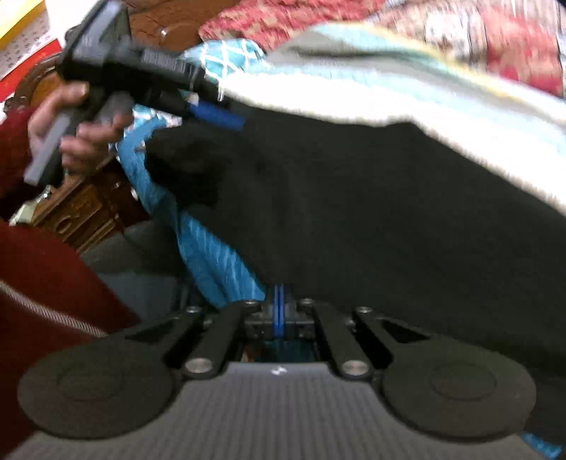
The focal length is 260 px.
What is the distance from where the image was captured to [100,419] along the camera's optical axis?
0.106ft

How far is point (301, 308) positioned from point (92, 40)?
0.257 m

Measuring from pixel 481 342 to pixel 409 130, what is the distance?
0.261 meters

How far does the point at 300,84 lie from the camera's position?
59.0cm

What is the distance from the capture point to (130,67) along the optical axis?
0.161 m

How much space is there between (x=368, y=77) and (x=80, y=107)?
1.950ft

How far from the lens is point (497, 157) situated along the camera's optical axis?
0.234 m

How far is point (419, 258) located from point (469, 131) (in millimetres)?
264

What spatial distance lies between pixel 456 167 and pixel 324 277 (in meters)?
0.191

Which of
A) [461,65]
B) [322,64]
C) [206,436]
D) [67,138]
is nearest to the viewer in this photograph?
[206,436]

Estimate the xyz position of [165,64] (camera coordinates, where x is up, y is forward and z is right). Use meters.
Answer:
(0.143, 0.180, -0.097)

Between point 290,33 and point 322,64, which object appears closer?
point 322,64

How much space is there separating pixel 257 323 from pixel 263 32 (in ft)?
3.786

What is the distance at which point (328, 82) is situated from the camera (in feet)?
1.812

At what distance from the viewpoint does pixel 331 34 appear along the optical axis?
72.1cm

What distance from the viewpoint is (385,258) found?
191 mm

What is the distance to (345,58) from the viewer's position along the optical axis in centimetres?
67.6

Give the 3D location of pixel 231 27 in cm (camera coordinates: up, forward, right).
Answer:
(90.9, 91.1, -21.0)

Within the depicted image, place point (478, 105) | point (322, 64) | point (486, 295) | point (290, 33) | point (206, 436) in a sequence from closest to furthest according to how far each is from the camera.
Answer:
1. point (206, 436)
2. point (486, 295)
3. point (478, 105)
4. point (322, 64)
5. point (290, 33)

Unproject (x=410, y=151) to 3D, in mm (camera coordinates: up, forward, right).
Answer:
(91, 265, 150)

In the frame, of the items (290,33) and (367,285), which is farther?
(290,33)

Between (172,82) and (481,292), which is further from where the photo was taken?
(172,82)

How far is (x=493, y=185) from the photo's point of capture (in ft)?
0.652
